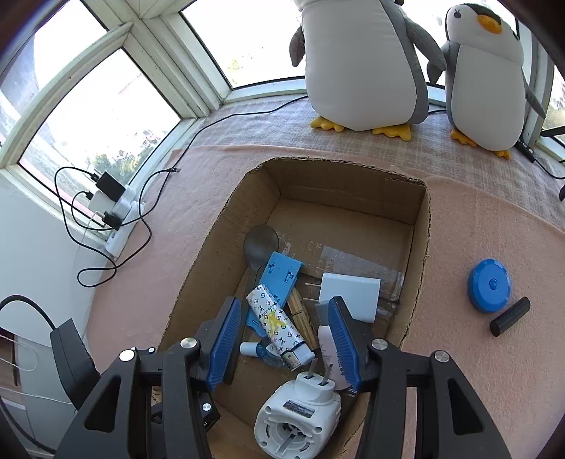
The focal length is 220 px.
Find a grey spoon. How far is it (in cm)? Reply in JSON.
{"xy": [261, 243], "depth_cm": 21.9}
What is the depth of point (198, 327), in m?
0.194
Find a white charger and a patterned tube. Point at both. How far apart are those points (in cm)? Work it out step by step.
White charger: pixel (349, 293), depth ≈ 15.7 cm
Patterned tube: pixel (272, 317), depth ≈ 17.3 cm
Offset in the image plane ≈ 6.4 cm
Depth offset = 17.3 - 15.7 = 1.6 cm
Straight-line distance = √(offset in the image plane² + depth offset²) = √(6.4² + 1.6²) = 6.6 cm
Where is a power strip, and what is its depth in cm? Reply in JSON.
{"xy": [116, 240], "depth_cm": 35.3}
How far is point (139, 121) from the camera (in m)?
0.391
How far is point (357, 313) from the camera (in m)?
0.151
